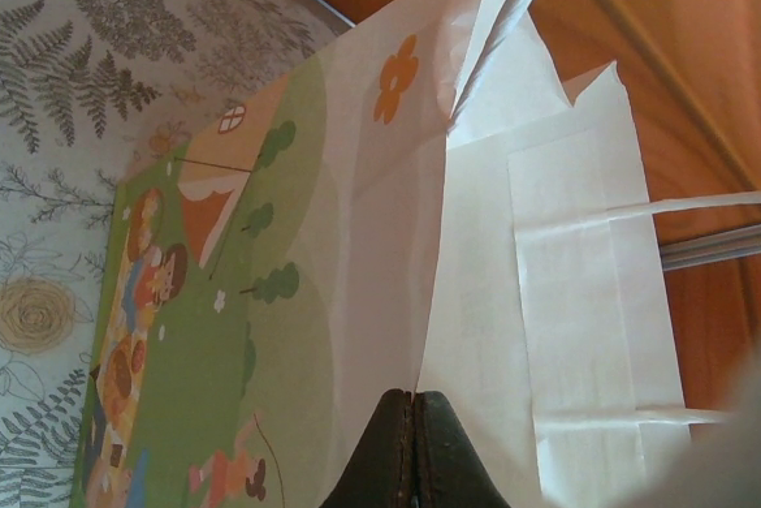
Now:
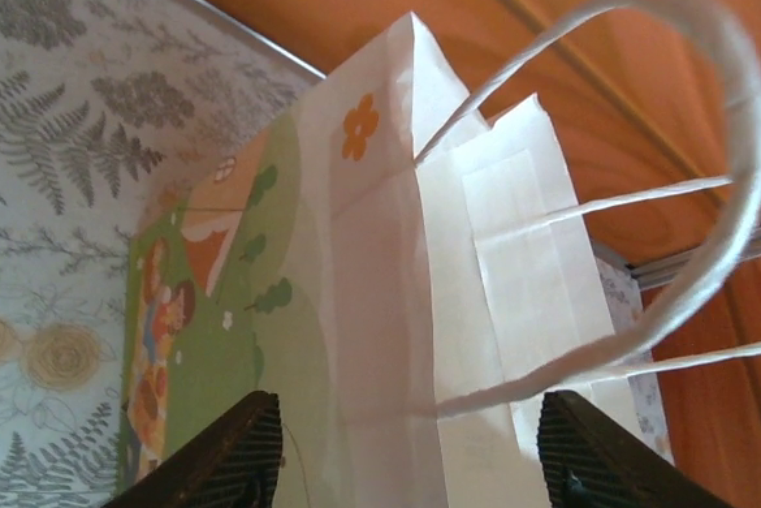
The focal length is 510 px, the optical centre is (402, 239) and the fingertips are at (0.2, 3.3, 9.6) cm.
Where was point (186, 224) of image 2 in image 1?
[183, 178]
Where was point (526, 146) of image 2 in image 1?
[593, 125]
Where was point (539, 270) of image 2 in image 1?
[590, 274]
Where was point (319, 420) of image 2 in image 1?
[317, 451]
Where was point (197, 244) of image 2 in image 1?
[194, 203]
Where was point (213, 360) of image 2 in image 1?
[200, 344]
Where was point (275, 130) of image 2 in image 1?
[296, 78]
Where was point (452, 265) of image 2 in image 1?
[484, 256]
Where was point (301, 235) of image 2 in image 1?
[317, 212]
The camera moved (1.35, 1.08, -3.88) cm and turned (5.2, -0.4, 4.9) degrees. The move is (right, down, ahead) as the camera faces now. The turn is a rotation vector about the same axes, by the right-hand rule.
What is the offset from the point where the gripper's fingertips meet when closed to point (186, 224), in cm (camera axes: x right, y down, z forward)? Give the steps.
In image 1: (183, 178)
Lens distortion: small
Without the rotation = (183, 178) rotated by (-5.2, 0.4, -4.9) degrees = (186, 243)
Parallax in y = 243 - 224 = 19 px
Pixels from centre = 243 - 239 = 4 px
Depth = (focal length × move down - pixels from centre × move ahead) / parallax = (510 × 1.08 - 4 × (-3.88)) / 19 = (550.8 - (-15.52)) / 19 = 566.32 / 19 = 29.8 cm
Right of the camera = (x - centre x) × depth / focal length = (186 - 402) × 29.8 / 510 = -12.6 cm
Down from the camera = (y - centre y) × depth / focal length = (224 - 239) × 29.8 / 510 = -0.9 cm
Offset = (right, down, depth) - fingertips = (-12.6, -0.9, 29.8) - (0.2, 3.3, 9.6) = (-12.8, -4.2, 20.2) cm
Between the fingers? no
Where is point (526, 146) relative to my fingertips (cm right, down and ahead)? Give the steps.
In image 1: (593, 125)
Lens distortion: small
Without the rotation = (593, 125) rotated by (-5.2, 0.4, -4.9) degrees = (585, 157)
Parallax in x = 585 - 526 = 59 px
Pixels from centre = 585 - 402 = 183 px
Depth = (focal length × move right - pixels from centre × move ahead) / parallax = (510 × 1.35 - 183 × (-3.88)) / 59 = (688.5 - (-710.04)) / 59 = 1398.54 / 59 = 23.7 cm
Right of the camera = (x - centre x) × depth / focal length = (526 - 402) × 23.7 / 510 = 5.8 cm
Down from the camera = (y - centre y) × depth / focal length = (146 - 239) × 23.7 / 510 = -4.3 cm
Offset = (right, down, depth) - fingertips = (5.8, -4.3, 23.7) - (0.2, 3.3, 9.6) = (5.6, -7.6, 14.1) cm
Between the fingers? no
